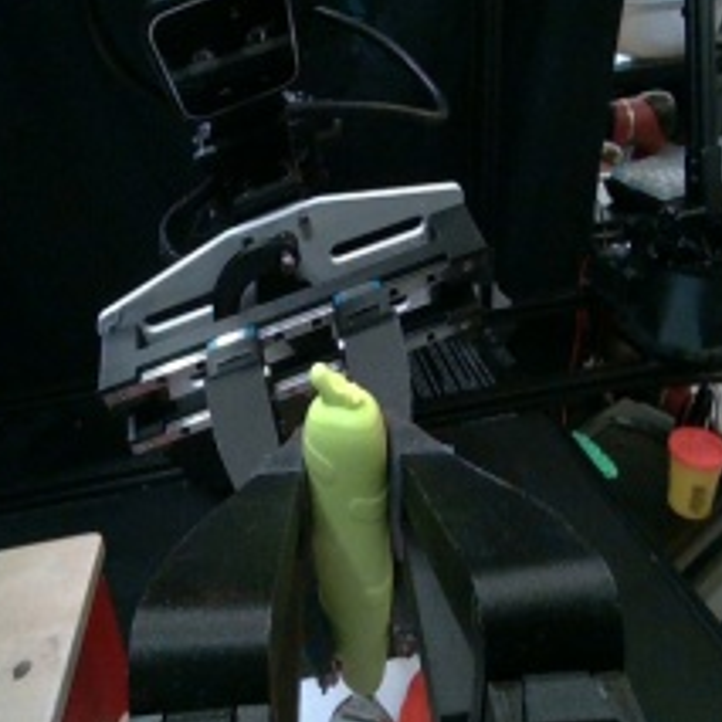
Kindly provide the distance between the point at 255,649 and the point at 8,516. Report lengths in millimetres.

545 millimetres

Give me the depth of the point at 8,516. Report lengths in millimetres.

495 millimetres

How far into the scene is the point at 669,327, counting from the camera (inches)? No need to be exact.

28 inches

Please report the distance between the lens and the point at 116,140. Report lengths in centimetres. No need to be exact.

58 centimetres

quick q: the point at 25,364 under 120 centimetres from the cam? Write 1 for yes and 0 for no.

1

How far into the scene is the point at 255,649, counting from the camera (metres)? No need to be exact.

0.07 metres

